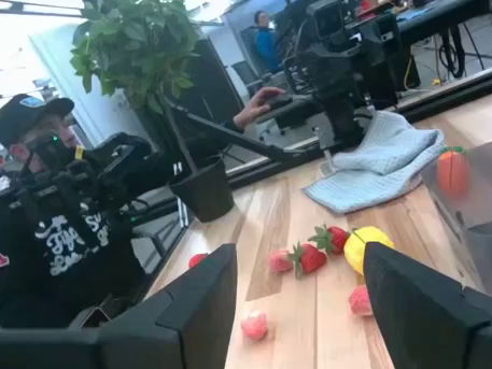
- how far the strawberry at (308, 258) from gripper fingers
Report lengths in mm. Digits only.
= 297
